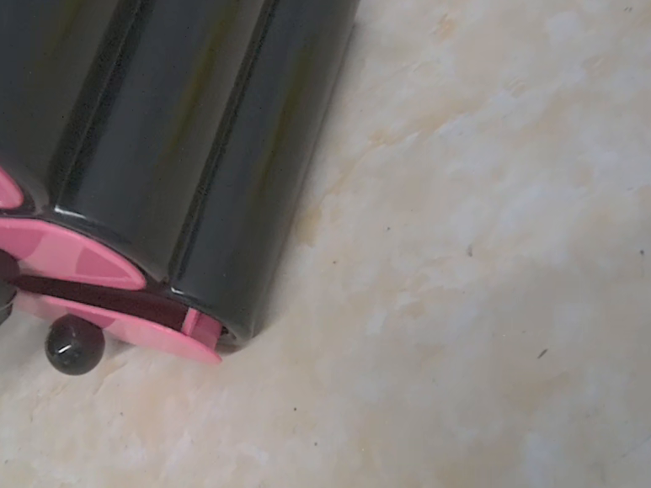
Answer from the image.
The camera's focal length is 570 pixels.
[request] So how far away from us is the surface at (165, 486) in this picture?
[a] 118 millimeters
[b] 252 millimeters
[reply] [b]
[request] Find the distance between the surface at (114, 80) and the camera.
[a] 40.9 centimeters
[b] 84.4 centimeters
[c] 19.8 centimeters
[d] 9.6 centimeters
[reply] [c]
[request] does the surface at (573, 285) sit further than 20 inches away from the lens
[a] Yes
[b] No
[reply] [b]
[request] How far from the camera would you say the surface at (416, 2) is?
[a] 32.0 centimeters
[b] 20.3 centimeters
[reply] [a]
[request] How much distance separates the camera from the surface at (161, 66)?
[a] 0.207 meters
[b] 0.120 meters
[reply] [a]
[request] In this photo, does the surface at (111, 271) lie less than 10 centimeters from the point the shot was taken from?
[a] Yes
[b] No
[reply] [b]
